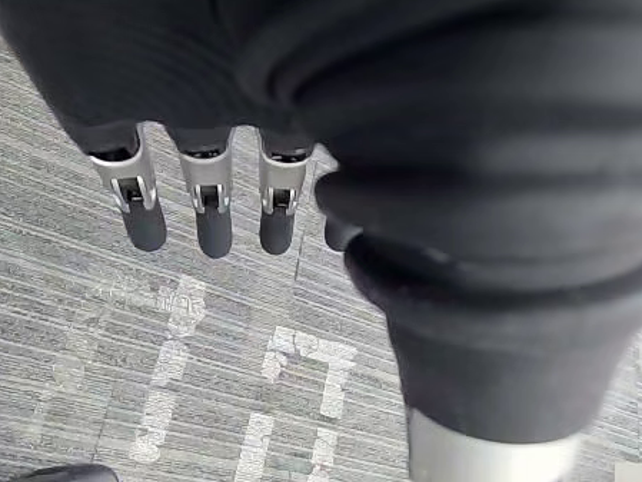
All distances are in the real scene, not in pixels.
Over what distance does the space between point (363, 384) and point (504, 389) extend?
27.66 inches

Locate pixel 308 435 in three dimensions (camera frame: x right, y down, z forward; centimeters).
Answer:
(-2.1, 31.2, 66.6)

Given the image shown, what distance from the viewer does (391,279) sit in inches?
2.68

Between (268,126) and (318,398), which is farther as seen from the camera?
(318,398)

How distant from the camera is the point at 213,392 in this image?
0.62 metres

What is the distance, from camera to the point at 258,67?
69mm

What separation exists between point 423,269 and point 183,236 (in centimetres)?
64.9

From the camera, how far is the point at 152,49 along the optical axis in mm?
75

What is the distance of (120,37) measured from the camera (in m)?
0.07

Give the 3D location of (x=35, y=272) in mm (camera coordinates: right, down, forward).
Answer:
(-392, 43, 570)

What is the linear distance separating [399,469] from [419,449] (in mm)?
736

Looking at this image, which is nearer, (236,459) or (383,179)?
(383,179)

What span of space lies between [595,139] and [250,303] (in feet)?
2.16

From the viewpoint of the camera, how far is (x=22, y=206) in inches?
23.05

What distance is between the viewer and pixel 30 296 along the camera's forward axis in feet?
1.83

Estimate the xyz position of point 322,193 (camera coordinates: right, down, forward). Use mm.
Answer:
(0, -8, 78)

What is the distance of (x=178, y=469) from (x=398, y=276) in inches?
25.03

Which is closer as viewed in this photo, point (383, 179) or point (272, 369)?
point (383, 179)

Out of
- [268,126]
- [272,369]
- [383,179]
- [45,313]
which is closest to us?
[383,179]

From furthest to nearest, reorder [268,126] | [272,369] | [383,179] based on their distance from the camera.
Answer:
[272,369] > [268,126] > [383,179]

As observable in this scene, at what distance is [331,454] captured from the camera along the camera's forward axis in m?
0.67

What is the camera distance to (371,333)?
0.76 m

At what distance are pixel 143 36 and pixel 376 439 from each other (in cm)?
74.9
